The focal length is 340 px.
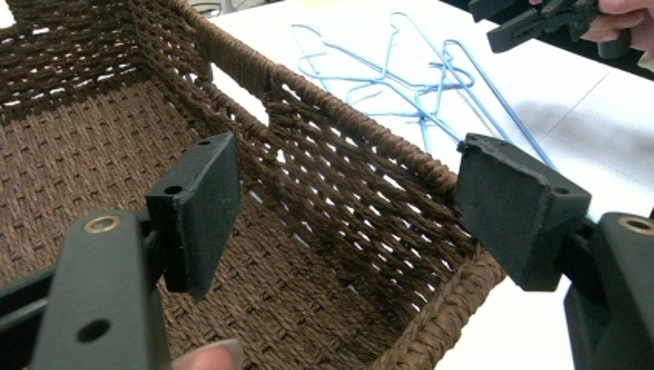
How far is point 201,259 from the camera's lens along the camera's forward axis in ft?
0.265

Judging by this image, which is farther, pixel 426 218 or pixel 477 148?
pixel 426 218

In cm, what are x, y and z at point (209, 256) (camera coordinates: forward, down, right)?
(8.6, 1.8, -3.0)

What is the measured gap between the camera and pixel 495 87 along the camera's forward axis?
0.425 metres

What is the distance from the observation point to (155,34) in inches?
11.57

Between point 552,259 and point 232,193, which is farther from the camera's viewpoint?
point 232,193

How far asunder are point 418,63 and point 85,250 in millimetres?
453

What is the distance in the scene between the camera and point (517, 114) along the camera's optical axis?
0.385 metres

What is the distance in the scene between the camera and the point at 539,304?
22.7cm

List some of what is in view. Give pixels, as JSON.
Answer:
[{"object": "hangers", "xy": [401, 85]}]

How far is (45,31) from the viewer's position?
0.287m

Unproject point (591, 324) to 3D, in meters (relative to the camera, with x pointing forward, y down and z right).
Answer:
(0.068, 0.029, 0.055)

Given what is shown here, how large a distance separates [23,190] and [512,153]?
1.034ft

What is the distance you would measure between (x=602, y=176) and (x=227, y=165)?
1.222ft

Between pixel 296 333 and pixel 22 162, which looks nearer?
pixel 296 333

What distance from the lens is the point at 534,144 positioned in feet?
1.137

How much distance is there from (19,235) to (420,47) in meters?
0.488

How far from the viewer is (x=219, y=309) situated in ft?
0.660
